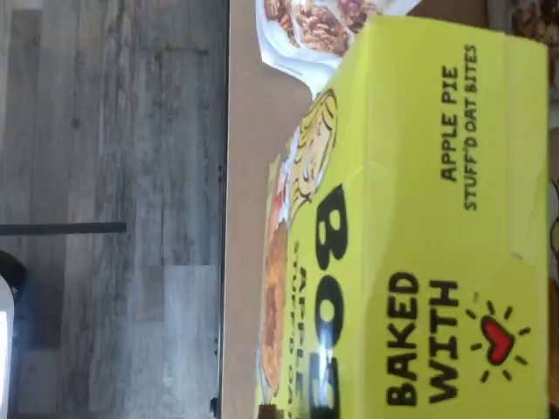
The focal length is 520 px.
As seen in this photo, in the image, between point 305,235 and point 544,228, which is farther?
point 305,235

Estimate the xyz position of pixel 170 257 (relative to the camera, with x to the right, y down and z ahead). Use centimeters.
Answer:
(-21.4, 7.1, 96.8)

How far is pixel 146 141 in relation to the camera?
0.997 m

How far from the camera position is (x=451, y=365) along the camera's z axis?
117 millimetres

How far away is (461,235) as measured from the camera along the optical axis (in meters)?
0.121

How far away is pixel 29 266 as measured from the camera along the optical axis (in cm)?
93.7

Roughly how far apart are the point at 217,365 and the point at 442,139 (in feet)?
2.908

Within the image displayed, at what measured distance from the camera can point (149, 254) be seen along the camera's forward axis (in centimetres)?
96.5

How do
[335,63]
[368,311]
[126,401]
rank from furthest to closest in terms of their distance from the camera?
1. [126,401]
2. [335,63]
3. [368,311]

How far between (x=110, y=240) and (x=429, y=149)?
910 millimetres

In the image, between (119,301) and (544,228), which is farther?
(119,301)

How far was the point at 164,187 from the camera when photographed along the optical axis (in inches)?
38.89

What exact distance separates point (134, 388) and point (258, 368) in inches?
29.80

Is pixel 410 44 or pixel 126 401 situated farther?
pixel 126 401

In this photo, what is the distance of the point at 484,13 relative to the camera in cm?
30.4

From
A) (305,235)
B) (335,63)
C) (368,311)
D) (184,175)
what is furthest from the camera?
(184,175)

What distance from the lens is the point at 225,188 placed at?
0.287m

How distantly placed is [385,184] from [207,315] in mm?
875

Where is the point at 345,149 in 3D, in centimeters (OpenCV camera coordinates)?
(1.5, -1.8, 13.4)

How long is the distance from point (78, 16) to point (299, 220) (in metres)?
1.018

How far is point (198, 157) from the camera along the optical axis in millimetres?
1005

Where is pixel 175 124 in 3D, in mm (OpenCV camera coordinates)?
(-213, -181, 1010)

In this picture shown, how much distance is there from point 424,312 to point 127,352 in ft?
2.947
